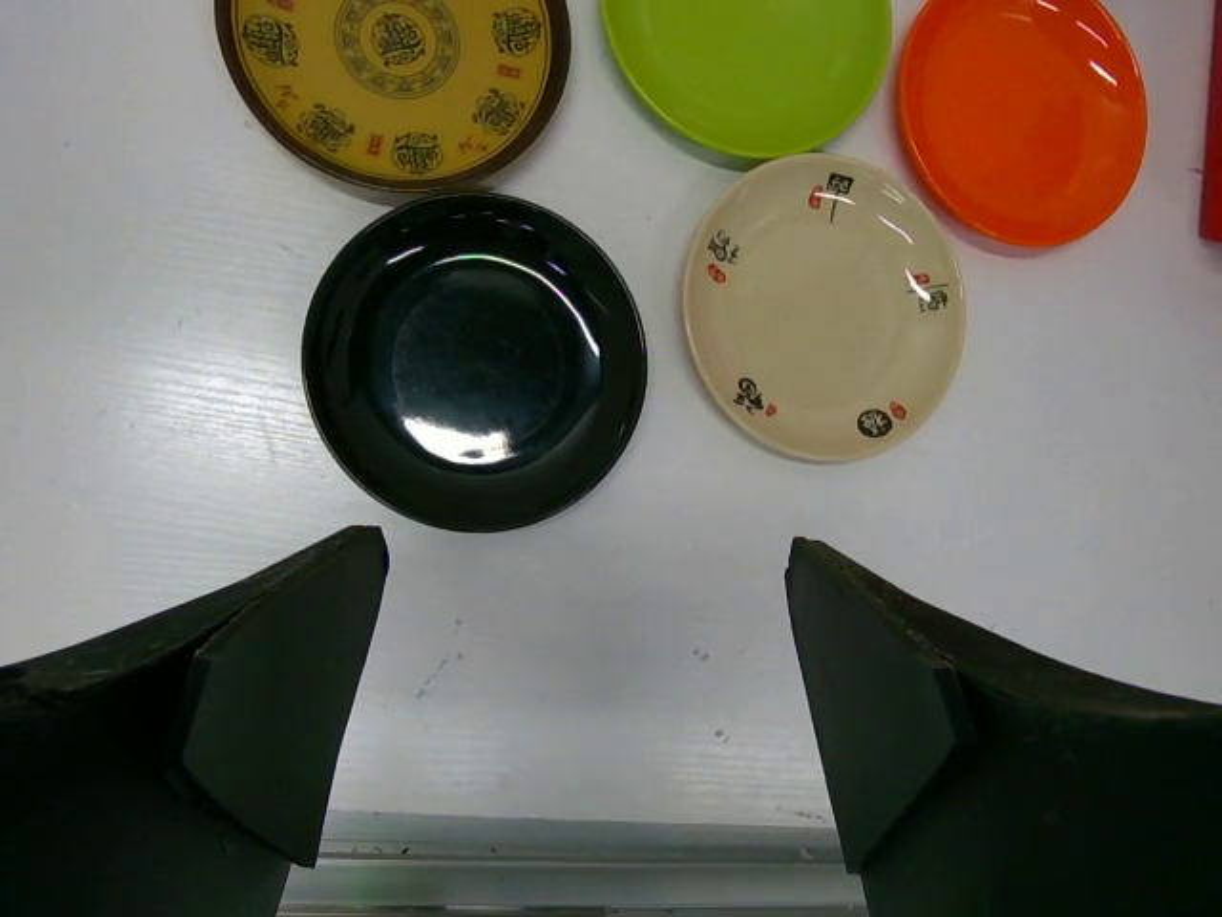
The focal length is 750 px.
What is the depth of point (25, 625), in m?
0.306
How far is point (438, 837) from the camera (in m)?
0.339
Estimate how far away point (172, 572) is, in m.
0.318
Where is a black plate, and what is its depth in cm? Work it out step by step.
Position in the image: (472, 352)
Endpoints: (304, 362), (646, 362)
Size in pixels = 646 - 304 = 342 px
Real size ≈ 14.8 cm
Depth = focal length × real size / size in pixels = 750 × 14.8 / 342 = 32.5 cm
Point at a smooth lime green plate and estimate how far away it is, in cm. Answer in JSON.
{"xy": [753, 77], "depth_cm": 37.2}
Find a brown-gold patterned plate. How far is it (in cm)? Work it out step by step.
Position in the image: (392, 94)
Endpoints: (243, 95), (560, 95)
Size in pixels = 560 - 243 = 317 px
Real size ≈ 13.5 cm
Depth = focal length × real size / size in pixels = 750 × 13.5 / 317 = 31.9 cm
